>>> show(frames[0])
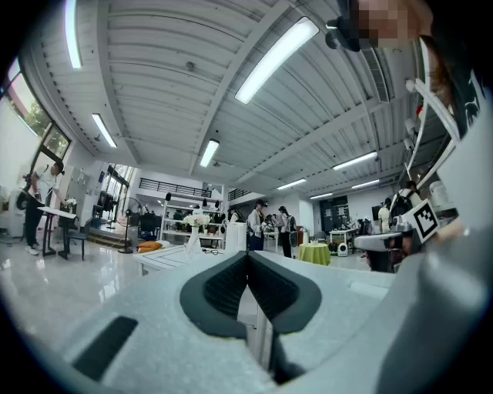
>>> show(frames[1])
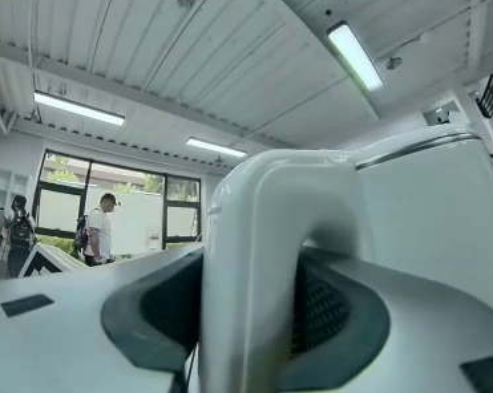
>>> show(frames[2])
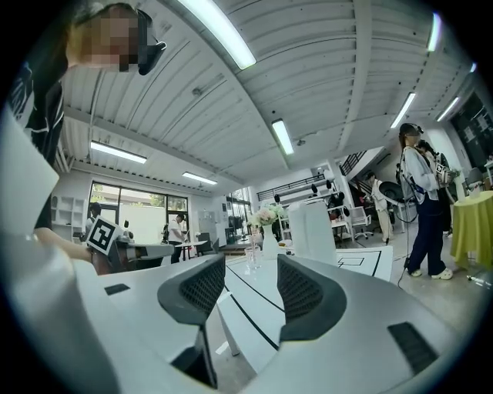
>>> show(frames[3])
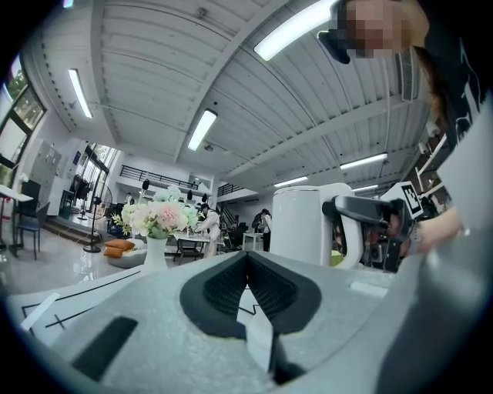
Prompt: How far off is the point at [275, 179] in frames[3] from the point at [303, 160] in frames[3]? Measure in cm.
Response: 145

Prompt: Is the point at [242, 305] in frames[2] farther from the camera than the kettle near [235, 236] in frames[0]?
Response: Nope

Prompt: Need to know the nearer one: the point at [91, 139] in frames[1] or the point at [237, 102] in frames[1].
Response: point at [237, 102] in frames[1]

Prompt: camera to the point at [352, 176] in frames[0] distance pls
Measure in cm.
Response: 379

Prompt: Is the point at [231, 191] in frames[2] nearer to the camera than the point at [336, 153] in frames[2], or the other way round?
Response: point at [336, 153] in frames[2]

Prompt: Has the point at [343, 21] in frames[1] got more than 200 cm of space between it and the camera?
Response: Nope

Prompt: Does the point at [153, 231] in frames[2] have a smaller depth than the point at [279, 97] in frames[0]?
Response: Nope

